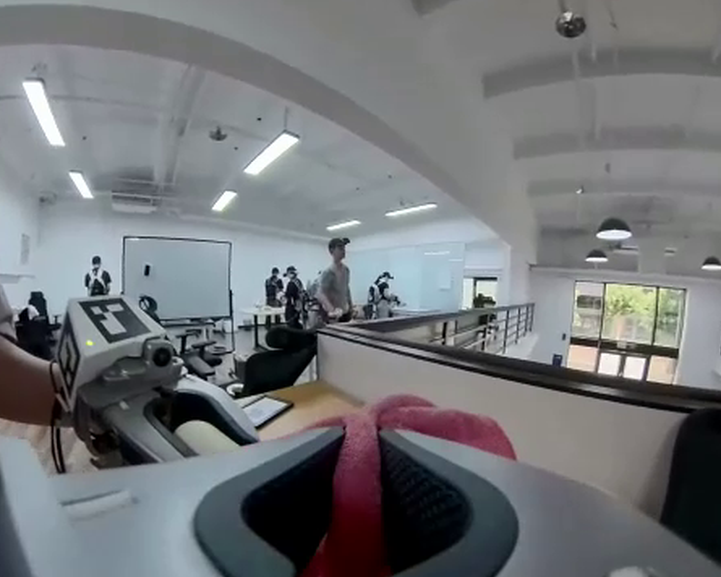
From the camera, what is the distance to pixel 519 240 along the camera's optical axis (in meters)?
4.226

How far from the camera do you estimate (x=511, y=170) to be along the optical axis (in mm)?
3514

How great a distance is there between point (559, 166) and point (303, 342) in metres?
4.906

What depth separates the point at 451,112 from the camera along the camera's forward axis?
1930 millimetres

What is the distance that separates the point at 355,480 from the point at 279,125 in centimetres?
429.5

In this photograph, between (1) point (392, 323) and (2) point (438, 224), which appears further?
(2) point (438, 224)

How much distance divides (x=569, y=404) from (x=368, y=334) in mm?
742

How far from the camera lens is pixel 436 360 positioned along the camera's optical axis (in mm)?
709

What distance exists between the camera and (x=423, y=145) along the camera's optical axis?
161.6 centimetres

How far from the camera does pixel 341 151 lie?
4109 mm

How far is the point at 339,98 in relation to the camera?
3.608 feet

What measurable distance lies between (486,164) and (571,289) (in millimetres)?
5068

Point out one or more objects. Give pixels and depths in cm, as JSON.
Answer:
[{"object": "cloth", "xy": [355, 511], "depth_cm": 7.1}]

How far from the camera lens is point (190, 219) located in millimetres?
5011

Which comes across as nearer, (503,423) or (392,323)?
(503,423)

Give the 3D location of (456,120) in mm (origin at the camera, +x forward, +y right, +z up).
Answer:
(2009, 884, 1601)

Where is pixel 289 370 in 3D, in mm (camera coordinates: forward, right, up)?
(1335, -416, -469)
